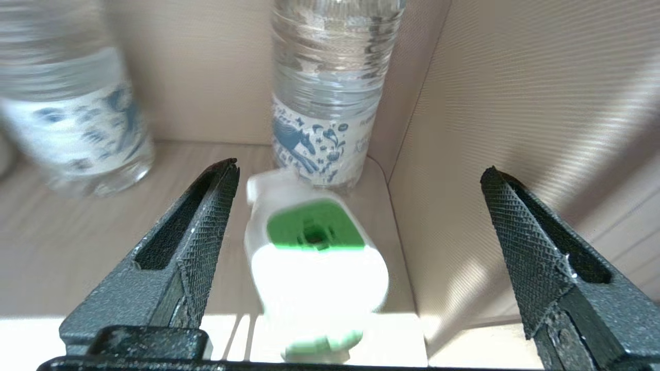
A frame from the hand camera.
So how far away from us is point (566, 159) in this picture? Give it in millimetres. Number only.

98

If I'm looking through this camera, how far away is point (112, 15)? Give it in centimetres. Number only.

19.6

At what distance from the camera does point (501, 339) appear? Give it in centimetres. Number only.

13.5

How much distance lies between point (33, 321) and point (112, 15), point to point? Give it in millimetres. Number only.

178

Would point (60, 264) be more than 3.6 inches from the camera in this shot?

yes

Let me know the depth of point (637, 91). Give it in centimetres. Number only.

7.7

